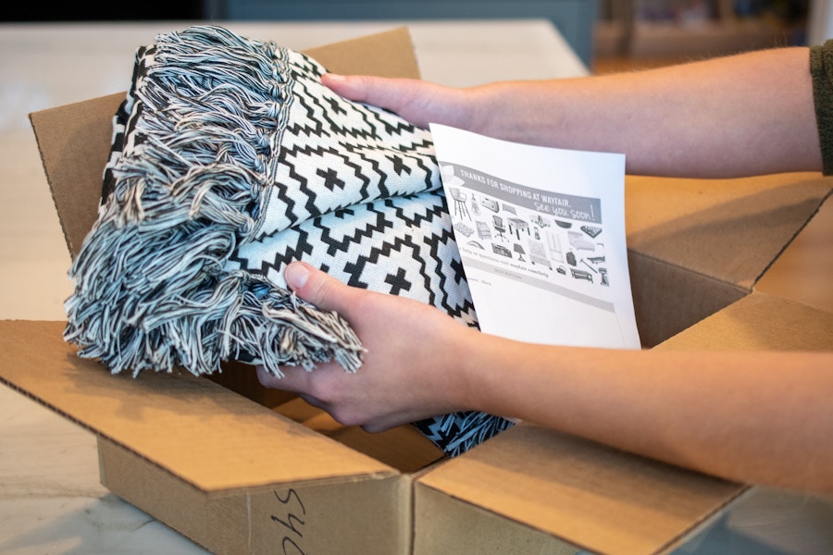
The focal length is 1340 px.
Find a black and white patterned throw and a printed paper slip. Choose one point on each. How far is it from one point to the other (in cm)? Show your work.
Black and white patterned throw: pixel (254, 215), depth ≈ 94.7 cm
Printed paper slip: pixel (540, 239), depth ≈ 108.9 cm
Difference across the image ≈ 21.6 cm
Depth difference = 108.9 - 94.7 = 14.2 cm
Straight-line distance = sqrt(difference across the image^2 + depth difference^2) = sqrt(21.6^2 + 14.2^2) = 25.8 cm
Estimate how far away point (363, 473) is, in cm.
83.5
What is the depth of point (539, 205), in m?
1.105
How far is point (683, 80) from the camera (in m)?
1.219
